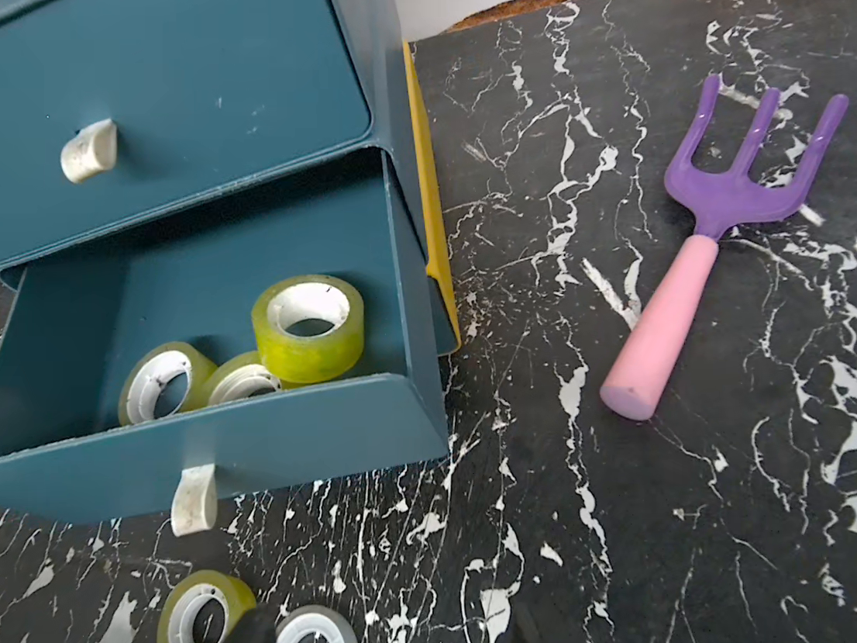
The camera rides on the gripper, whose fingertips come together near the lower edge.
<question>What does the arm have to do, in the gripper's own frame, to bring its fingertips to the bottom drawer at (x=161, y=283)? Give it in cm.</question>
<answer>Left: 13.8 cm, down: 2.2 cm and forward: 22.2 cm</answer>
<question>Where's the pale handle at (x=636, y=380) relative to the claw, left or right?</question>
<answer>Right</answer>
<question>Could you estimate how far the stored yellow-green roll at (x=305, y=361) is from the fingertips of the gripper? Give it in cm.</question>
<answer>13.0 cm</answer>
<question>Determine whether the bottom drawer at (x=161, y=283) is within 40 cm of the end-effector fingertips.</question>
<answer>Yes</answer>
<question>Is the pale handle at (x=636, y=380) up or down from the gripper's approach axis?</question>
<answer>Down</answer>
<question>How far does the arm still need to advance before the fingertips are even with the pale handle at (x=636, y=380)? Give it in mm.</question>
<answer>150 mm</answer>
